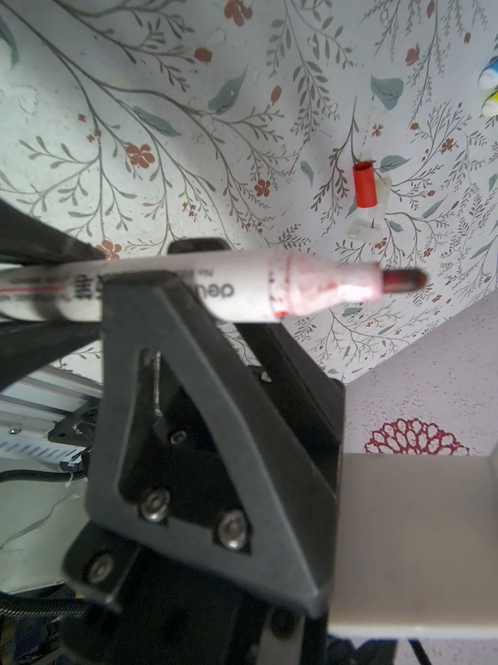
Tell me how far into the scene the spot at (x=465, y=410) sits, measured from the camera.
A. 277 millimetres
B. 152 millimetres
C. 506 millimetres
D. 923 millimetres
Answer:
C
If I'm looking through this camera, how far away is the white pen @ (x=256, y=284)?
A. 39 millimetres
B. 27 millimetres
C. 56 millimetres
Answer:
C
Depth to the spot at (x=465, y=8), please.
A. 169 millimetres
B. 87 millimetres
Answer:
A
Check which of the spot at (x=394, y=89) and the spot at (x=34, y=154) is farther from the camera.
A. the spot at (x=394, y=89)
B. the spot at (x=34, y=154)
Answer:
A
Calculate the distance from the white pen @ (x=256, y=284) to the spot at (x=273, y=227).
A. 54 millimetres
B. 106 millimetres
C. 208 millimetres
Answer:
C
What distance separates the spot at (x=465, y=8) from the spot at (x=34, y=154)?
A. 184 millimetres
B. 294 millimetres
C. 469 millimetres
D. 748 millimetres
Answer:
B
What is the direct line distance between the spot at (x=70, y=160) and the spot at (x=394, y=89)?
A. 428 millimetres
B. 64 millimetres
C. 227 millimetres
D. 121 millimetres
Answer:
C
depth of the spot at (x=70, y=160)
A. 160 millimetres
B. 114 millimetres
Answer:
A
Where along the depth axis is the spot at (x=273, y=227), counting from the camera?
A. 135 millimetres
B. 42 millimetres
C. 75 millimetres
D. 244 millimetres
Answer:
D
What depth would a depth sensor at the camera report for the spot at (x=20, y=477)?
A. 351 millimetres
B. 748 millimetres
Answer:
A
